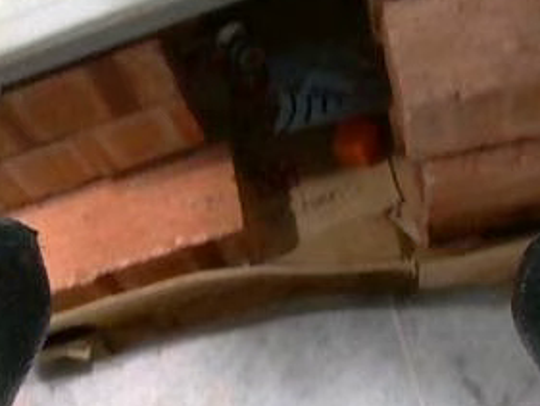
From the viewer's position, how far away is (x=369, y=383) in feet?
1.912

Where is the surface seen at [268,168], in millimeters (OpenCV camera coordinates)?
(-3, -30, 686)

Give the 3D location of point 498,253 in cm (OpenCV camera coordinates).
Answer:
(15.3, 3.4, 53.4)

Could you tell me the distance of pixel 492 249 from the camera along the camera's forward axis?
531 mm

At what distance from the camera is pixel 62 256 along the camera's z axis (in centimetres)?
62.1

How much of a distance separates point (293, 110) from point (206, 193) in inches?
5.43

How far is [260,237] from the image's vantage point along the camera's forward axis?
2.108 feet

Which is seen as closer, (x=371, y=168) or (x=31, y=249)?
(x=31, y=249)

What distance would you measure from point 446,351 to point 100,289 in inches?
10.62

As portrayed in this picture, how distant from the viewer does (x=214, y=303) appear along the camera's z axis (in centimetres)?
62.9

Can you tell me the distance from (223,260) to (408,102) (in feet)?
0.717

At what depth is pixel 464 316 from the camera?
592 millimetres

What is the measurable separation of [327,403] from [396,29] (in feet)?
0.895

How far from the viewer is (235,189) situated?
61.5cm

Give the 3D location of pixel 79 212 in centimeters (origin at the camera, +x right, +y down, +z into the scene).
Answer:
(-15.7, 0.8, 63.8)

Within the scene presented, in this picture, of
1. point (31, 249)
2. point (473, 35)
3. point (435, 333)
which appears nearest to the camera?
point (31, 249)

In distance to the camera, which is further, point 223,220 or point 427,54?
point 223,220

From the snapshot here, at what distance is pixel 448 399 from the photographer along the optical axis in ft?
1.854

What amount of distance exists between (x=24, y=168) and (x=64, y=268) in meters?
0.086

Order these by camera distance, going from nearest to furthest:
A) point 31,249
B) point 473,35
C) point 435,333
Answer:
point 31,249 → point 473,35 → point 435,333

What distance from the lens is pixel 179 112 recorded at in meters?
0.608

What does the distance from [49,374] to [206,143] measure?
0.232m

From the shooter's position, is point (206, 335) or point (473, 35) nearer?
point (473, 35)
